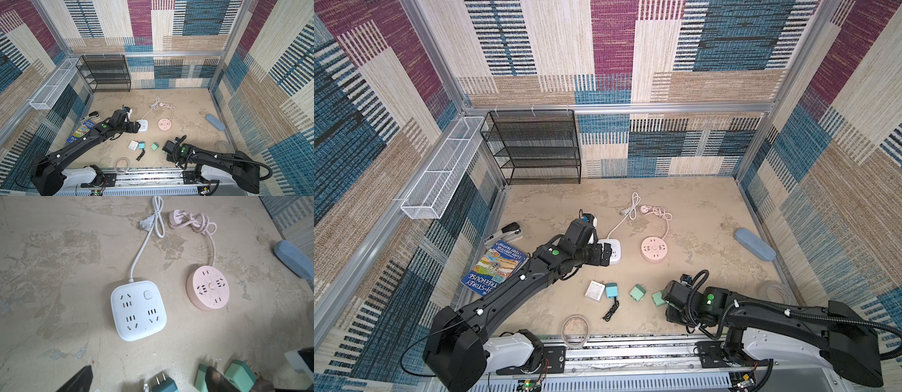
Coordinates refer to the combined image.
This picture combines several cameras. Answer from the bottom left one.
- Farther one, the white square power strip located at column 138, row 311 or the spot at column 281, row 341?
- My answer is the spot at column 281, row 341.
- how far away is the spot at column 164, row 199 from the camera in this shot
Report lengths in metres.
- The spot at column 164, row 199 sits about 0.364 metres away.
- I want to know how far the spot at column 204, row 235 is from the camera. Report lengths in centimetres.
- Somewhere near 37.5 centimetres.
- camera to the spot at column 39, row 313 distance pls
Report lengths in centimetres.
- It's about 19.7 centimetres away.
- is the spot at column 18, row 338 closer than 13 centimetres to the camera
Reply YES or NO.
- NO.
